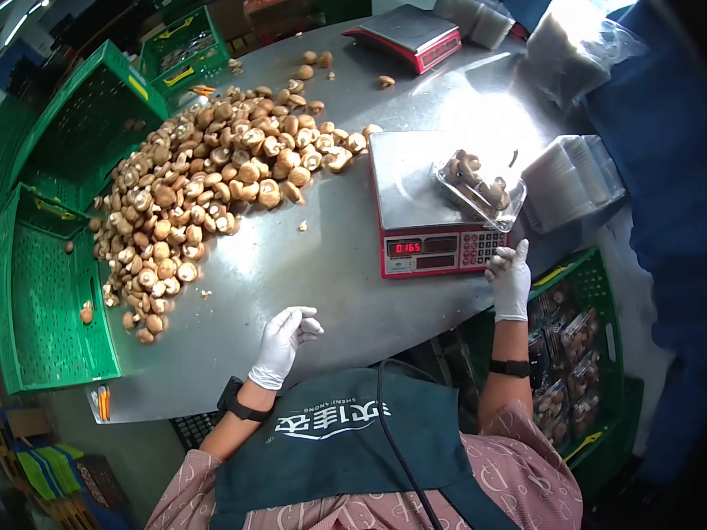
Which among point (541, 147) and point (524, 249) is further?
point (541, 147)

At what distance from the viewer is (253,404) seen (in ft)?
1.236

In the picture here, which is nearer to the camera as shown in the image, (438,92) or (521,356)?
(521,356)

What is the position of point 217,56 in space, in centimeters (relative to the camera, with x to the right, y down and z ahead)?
(-47.8, -77.1, 68.3)

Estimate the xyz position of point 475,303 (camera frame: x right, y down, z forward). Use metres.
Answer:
(0.285, 0.090, 0.582)

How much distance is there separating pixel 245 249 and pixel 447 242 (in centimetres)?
46.2

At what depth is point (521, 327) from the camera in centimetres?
39.4

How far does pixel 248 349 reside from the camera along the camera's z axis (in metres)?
0.570

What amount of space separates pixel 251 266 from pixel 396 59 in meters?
0.751

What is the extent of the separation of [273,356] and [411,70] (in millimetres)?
849

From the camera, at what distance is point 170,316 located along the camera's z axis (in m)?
0.594

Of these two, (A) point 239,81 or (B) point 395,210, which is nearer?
(B) point 395,210

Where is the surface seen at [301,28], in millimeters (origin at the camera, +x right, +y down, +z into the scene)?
(-348, -1854, 1494)

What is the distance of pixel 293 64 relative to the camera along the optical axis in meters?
0.720

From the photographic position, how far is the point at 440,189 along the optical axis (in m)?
0.496

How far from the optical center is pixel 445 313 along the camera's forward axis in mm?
578

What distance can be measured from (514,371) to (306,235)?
513 mm

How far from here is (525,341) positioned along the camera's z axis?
387 mm

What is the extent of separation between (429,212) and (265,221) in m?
0.380

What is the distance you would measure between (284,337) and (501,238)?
486 millimetres

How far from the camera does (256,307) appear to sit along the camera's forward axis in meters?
0.590

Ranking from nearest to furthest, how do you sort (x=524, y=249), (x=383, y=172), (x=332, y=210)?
1. (x=524, y=249)
2. (x=383, y=172)
3. (x=332, y=210)

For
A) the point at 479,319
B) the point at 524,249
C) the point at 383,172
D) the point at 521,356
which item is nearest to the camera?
the point at 521,356
